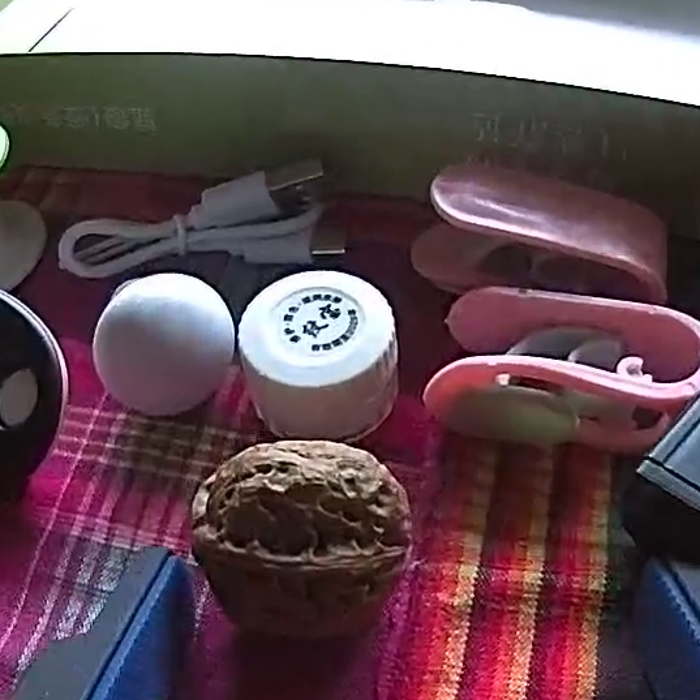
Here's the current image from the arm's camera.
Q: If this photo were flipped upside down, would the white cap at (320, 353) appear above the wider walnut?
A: No.
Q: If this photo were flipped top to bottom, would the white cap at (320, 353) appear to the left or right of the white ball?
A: Right.
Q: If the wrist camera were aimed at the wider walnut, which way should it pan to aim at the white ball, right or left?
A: Left.
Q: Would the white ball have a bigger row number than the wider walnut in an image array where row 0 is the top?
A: No.
